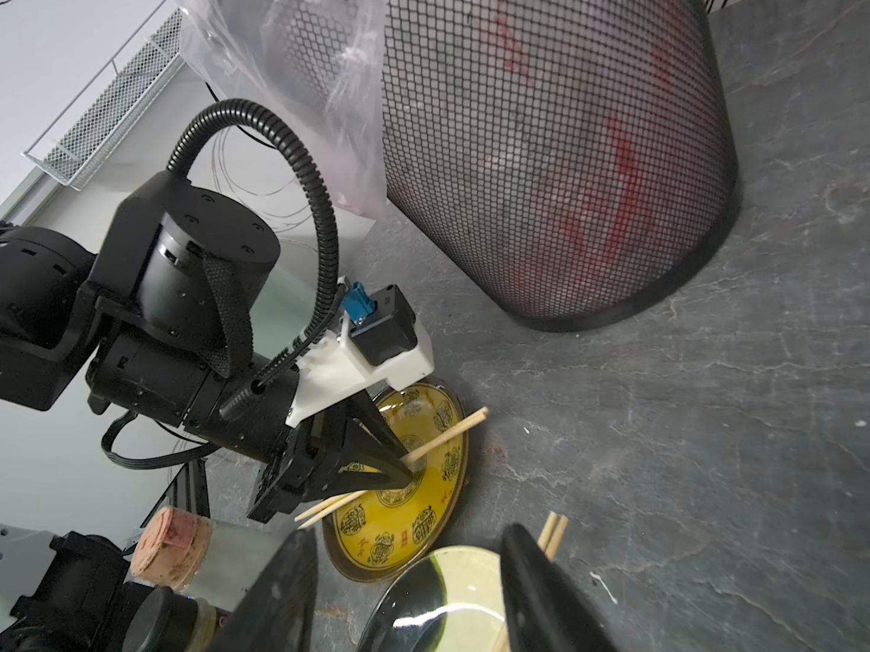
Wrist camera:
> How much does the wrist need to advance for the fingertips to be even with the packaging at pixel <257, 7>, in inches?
4.9 in.
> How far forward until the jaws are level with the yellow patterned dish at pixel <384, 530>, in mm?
136 mm.
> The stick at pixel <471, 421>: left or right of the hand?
Right.
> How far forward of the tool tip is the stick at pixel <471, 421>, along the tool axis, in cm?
15.3 cm.
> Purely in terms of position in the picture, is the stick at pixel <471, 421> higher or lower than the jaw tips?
Higher.
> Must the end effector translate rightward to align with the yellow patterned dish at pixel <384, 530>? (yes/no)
No.
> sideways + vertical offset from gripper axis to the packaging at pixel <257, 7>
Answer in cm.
5.9 cm left and 11.9 cm up.
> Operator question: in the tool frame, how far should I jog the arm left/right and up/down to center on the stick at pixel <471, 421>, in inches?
1.7 in right and 3.7 in down.
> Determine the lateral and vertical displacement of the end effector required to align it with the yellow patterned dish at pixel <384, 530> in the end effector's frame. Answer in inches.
0.7 in left and 6.9 in down.
